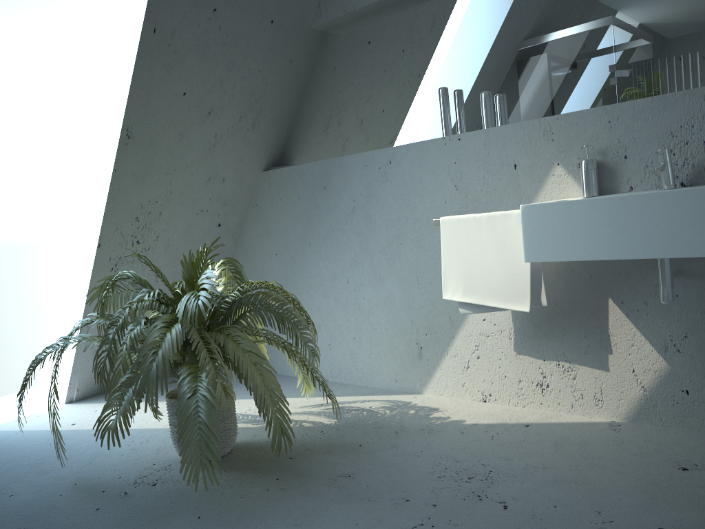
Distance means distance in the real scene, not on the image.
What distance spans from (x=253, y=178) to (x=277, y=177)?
0.16 m

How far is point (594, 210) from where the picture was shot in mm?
1978

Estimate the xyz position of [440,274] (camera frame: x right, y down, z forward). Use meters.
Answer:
(0.41, 0.05, 2.87)

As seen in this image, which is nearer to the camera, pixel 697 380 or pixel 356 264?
pixel 697 380

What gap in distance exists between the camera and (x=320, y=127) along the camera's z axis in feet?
11.1

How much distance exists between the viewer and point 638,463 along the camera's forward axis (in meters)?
2.03

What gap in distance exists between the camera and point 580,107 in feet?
8.10

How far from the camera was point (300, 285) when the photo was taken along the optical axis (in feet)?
11.5

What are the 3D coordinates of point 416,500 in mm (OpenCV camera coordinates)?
(205, 752, 1948)

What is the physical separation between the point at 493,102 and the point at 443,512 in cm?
174

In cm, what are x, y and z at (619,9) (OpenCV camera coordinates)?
(102, -97, 232)

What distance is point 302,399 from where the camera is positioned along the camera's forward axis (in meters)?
3.16

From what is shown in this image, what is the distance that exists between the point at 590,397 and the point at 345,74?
6.53ft

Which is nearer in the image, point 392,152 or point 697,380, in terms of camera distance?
point 697,380

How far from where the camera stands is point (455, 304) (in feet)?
9.33

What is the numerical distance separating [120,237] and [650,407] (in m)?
2.56

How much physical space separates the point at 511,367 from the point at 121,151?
2.04 meters

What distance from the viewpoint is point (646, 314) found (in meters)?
2.30

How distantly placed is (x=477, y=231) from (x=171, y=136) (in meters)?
1.56

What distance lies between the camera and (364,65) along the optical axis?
3143 millimetres

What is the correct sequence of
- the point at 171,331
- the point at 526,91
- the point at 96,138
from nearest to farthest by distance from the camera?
1. the point at 171,331
2. the point at 526,91
3. the point at 96,138

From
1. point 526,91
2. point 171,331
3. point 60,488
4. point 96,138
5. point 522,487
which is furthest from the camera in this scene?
point 96,138

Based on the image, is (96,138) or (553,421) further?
(96,138)
